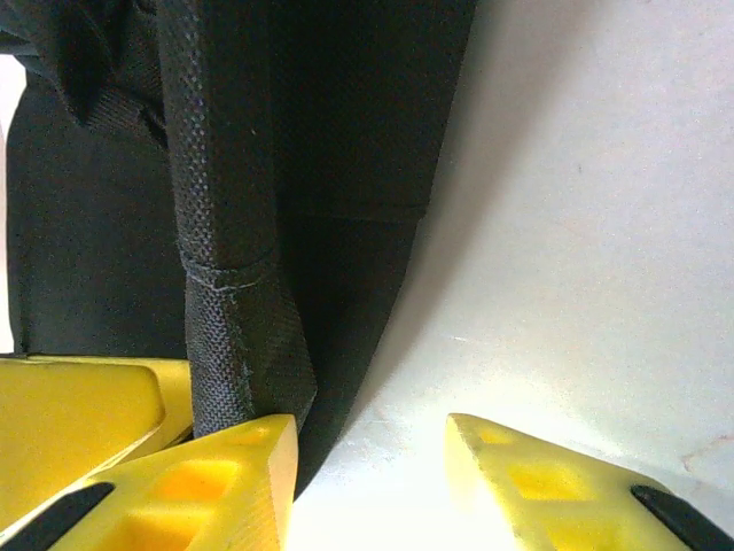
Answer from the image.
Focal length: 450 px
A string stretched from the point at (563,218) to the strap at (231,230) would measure 6.6 centimetres.
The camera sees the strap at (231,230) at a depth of 7.8 centimetres.
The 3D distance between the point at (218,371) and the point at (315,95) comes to 6.5 centimetres.
